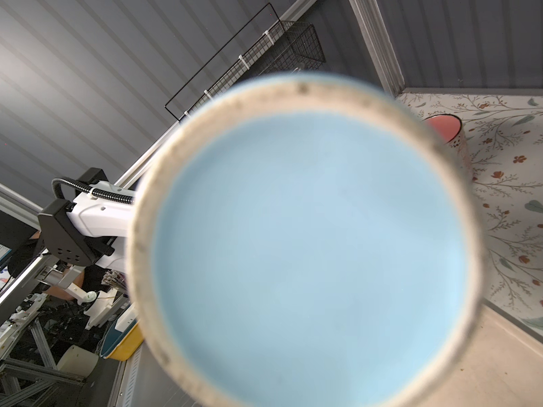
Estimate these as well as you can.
| nearer item, the point at (105, 252) vs the point at (358, 25) | point at (105, 252) |
| measured depth of the point at (262, 340) (centimetres) | 9.9 |
| distance from the point at (527, 368) to the point at (358, 25) (centimetres) | 79.3 |
